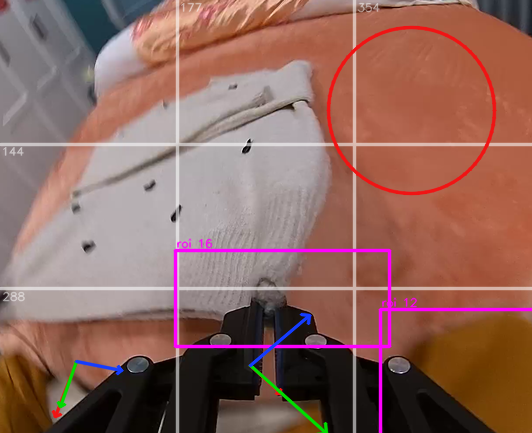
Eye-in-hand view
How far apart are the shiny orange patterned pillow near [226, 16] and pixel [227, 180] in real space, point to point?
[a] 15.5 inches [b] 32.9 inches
[b] 32.9 inches
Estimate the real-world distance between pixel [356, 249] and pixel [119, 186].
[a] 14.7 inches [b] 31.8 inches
[a] 14.7 inches
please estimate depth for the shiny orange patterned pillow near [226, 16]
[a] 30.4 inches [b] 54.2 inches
[a] 30.4 inches
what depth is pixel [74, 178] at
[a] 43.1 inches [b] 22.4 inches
[b] 22.4 inches
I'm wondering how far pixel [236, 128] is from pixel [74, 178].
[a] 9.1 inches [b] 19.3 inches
[b] 19.3 inches
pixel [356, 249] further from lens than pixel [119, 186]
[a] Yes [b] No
[b] No
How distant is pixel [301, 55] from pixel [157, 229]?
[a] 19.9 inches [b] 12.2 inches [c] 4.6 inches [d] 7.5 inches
[a] 19.9 inches
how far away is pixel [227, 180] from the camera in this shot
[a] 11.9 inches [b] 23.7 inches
[a] 11.9 inches
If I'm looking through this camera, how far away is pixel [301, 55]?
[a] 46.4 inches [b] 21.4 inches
[b] 21.4 inches
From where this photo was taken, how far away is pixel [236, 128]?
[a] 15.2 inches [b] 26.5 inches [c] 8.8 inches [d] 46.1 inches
[a] 15.2 inches
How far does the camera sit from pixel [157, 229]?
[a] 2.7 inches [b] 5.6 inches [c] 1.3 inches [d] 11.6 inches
[d] 11.6 inches
